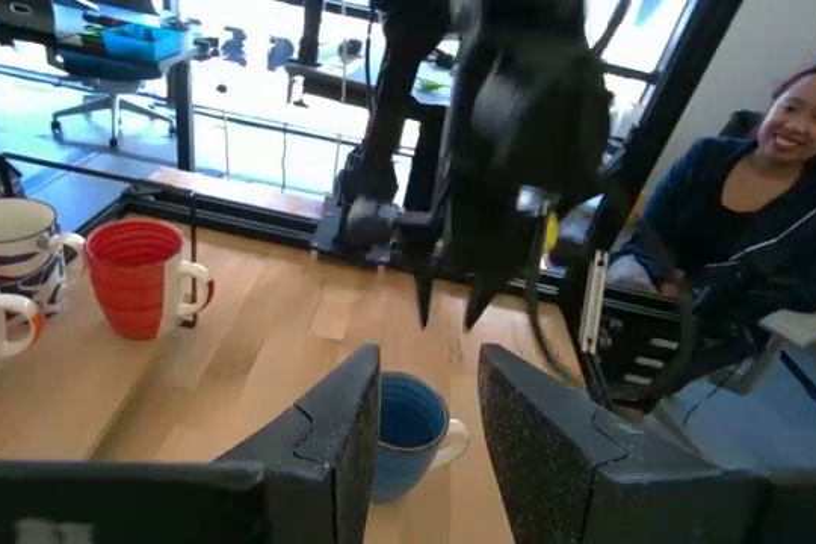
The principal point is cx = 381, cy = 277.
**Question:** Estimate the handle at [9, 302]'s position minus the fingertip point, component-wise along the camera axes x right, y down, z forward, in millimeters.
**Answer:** (-317, 2, 289)

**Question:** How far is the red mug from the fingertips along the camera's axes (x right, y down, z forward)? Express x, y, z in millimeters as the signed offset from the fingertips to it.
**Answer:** (-233, -26, 341)

